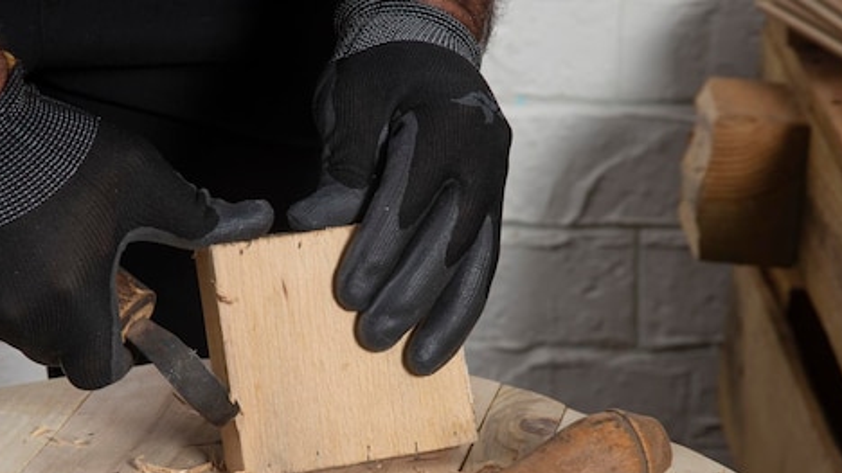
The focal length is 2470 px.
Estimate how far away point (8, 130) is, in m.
1.114
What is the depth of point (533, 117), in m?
1.697
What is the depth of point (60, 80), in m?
1.354
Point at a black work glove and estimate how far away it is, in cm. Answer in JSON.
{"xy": [42, 225], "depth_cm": 109.8}
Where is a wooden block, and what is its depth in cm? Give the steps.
Position in the image: (313, 364)
Edge pixels: (198, 259), (411, 454)
Span in pixels = √((411 − 198)² + (454 − 259)²) = 289 px
Actual span ≈ 13.6 cm
Depth = focal length × actual span / span in pixels = 2470 × 13.6 / 289 = 116.2 cm
